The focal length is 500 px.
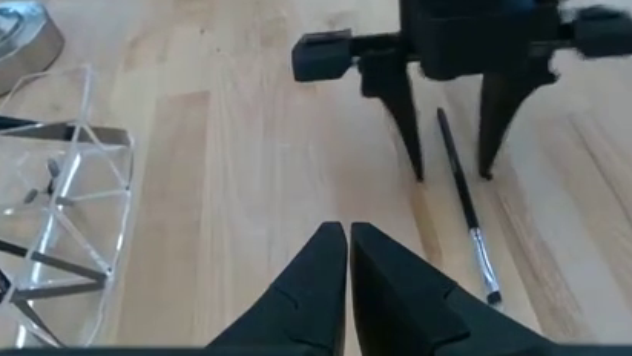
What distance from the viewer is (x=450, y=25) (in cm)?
21.0

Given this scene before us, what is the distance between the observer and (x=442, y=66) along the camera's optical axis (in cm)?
22.2

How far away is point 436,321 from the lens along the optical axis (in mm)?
65

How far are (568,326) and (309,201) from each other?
0.539 feet

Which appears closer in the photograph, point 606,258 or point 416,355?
point 416,355

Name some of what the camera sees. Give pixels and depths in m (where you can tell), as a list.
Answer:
- shaft (462, 189): 0.323 m
- transparent tray (62, 224)

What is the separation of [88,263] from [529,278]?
0.902 ft

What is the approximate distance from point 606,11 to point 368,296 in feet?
0.830

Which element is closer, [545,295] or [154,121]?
[545,295]

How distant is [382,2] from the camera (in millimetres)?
472

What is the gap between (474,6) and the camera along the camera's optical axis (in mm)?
213

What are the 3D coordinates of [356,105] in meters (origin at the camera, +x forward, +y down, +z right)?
(0.388, -0.057, 0.031)

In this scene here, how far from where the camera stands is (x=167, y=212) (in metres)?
0.348

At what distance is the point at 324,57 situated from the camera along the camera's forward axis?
0.894 feet

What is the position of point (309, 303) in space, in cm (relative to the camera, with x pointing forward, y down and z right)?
(7.0, 1.7, -0.1)

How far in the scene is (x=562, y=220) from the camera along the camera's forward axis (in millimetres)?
302
